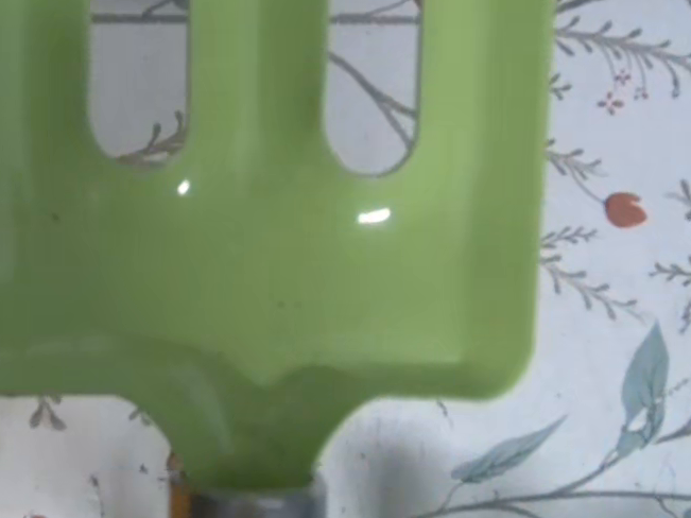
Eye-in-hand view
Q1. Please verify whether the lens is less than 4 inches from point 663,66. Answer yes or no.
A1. no

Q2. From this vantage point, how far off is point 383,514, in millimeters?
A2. 162 millimeters

